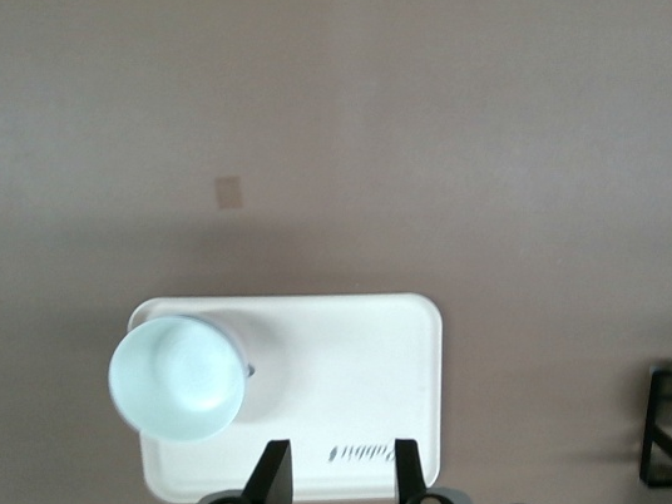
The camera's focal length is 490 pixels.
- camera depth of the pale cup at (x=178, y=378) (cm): 47.4
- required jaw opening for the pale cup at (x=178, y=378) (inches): 4.6
